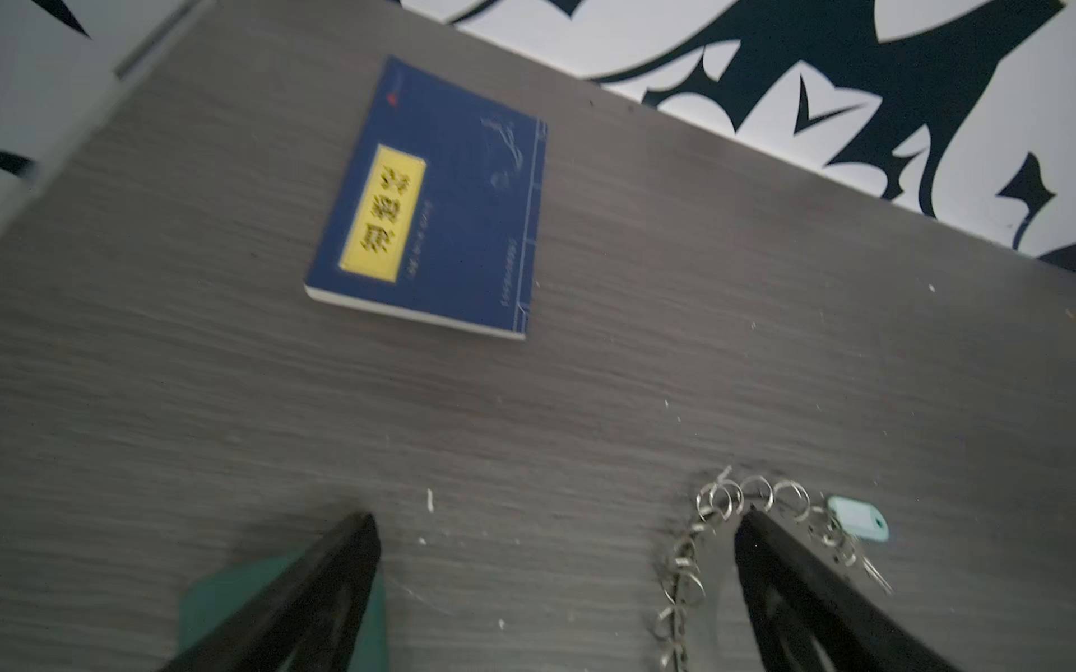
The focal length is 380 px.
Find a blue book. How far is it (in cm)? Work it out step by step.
Location: (431, 232)
Edge pixels: (344, 176), (537, 217)
Size in the image = √((537 - 344)² + (217 - 176)²) = 197 px
Actual size ≈ 13.0 cm
Distance = focal length · actual size / size in the image = 380 · 13.0 / 197 = 25.1 cm
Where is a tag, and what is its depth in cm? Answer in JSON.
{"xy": [857, 514], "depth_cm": 27.0}
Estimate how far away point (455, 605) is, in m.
0.188
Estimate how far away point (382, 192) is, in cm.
24.7
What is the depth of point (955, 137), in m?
0.417
